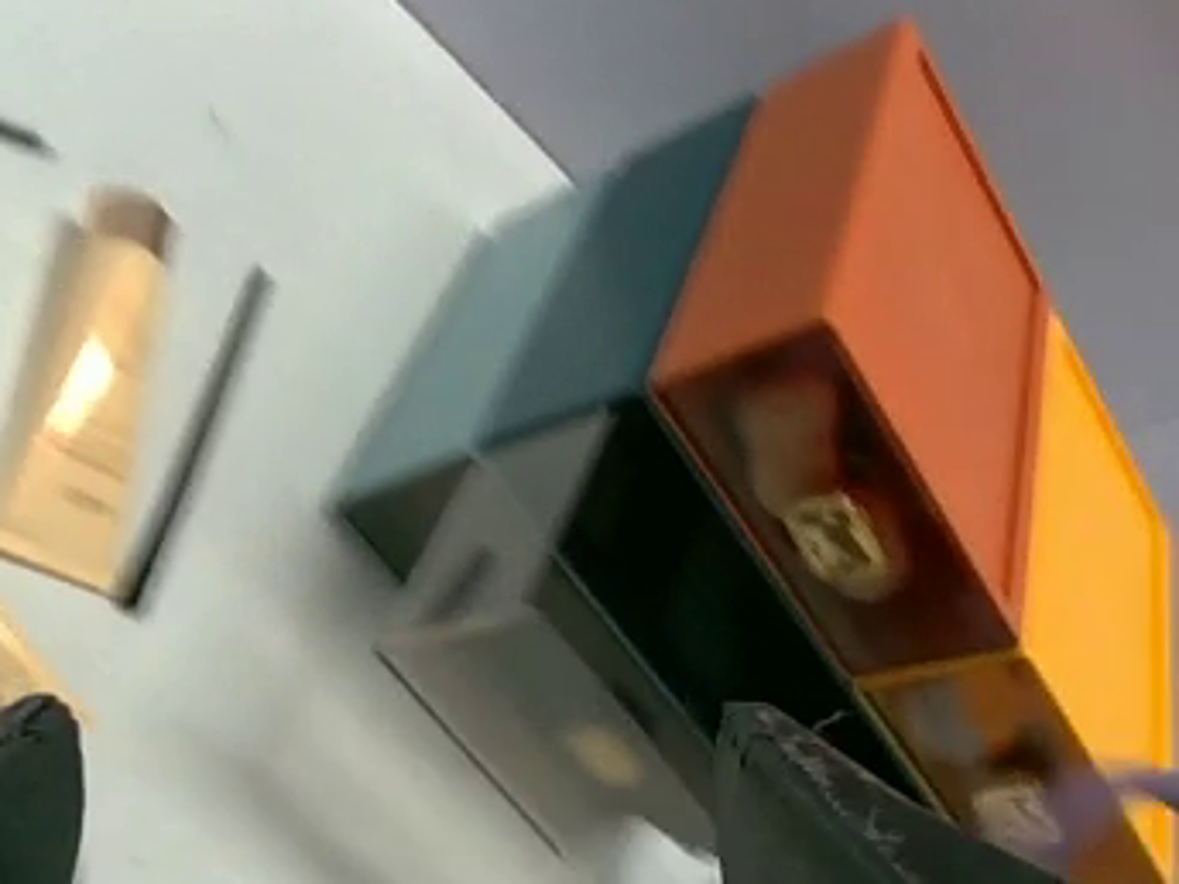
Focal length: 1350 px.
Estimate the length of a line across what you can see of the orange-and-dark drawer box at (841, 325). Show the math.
Actual size ≈ 23.8 cm
Opposite edges: (745, 133), (1003, 648)
Size in pixels = √((1003 − 745)² + (648 − 133)²) = 576 px
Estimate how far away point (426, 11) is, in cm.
72.8
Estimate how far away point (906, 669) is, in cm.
53.3
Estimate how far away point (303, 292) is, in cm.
60.2
